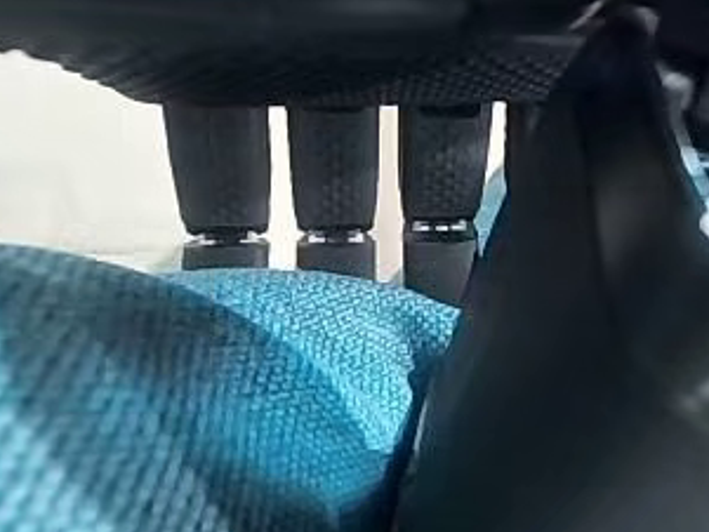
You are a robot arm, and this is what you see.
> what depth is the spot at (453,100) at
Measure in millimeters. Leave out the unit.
90
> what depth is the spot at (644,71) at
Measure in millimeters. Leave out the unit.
62
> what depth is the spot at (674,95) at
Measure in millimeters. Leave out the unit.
62
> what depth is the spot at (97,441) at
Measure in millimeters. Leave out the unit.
67
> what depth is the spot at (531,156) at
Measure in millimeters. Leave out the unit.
74
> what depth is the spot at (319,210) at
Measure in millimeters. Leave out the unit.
142
